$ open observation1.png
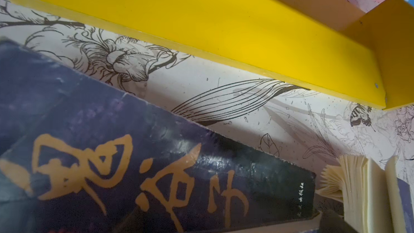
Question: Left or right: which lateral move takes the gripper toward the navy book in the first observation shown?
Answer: left

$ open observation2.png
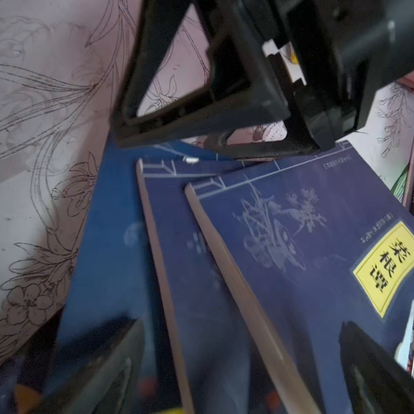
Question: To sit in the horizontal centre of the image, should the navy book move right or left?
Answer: left

